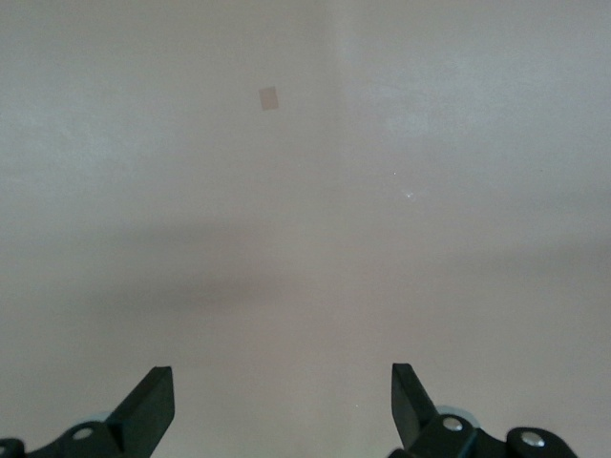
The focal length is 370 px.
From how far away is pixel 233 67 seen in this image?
0.509 m

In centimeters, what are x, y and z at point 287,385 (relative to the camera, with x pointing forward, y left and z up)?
(61.6, 3.4, -25.5)

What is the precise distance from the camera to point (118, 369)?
608mm

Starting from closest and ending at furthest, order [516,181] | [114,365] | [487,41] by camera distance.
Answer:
[487,41] < [516,181] < [114,365]

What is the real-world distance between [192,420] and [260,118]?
0.512m

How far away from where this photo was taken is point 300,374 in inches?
24.06

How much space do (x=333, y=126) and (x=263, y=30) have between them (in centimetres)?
16.0

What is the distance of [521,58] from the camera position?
0.509 m

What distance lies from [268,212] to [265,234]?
34 millimetres

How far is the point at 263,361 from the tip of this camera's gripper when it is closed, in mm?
470

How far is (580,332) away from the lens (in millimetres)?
596

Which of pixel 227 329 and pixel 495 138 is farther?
pixel 227 329

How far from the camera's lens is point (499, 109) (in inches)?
20.58

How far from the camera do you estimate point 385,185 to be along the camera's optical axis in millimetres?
545

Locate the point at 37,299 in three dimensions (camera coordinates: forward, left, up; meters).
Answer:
(0.581, 0.429, -0.105)

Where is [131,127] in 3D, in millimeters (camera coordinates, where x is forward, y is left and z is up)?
(526, 253, 151)

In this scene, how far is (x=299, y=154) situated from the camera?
53.5cm

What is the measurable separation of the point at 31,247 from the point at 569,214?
0.822m

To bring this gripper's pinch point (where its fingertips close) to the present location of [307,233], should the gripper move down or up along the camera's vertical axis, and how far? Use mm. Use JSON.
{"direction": "up", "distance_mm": 62}

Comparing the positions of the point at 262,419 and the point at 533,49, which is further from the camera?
the point at 262,419

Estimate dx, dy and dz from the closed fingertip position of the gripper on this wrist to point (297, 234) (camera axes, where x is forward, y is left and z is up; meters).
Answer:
(0.395, 0.006, 0.061)

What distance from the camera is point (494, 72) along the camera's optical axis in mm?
513

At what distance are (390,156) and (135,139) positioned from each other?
14.57 inches

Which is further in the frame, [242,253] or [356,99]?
[242,253]

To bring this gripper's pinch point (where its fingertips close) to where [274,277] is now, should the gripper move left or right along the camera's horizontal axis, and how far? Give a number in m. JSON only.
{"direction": "left", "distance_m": 0.042}

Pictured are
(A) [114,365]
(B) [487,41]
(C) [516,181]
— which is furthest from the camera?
(A) [114,365]

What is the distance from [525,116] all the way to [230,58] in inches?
16.73
